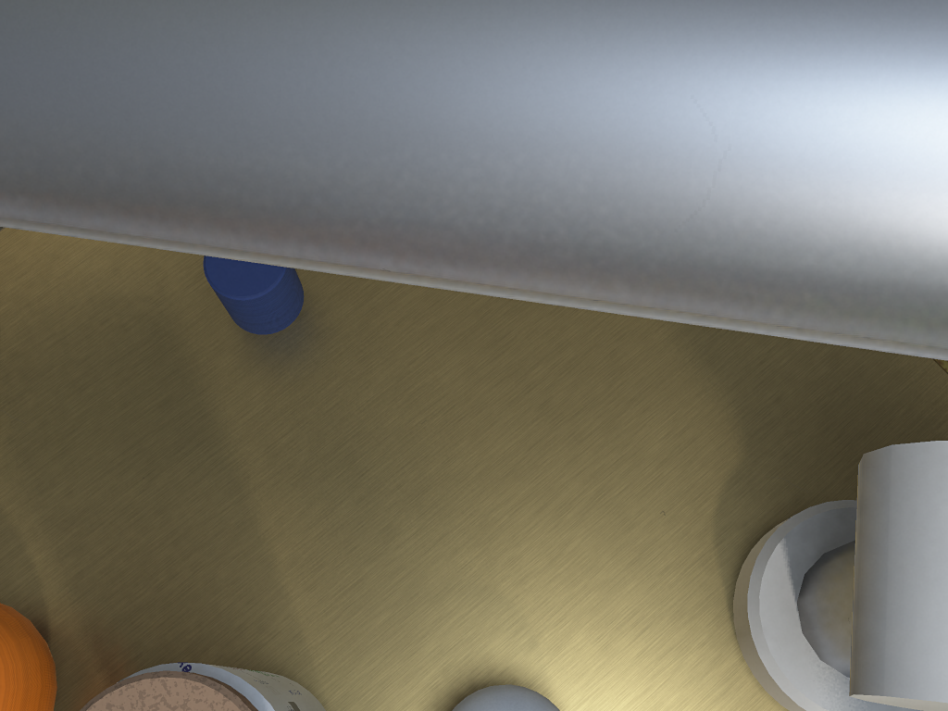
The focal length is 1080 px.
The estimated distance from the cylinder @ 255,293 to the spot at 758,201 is 388 millimeters.
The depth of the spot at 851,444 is 509 millimeters.
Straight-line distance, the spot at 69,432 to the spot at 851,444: 370 millimeters.
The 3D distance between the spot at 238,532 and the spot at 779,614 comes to 243 millimeters.
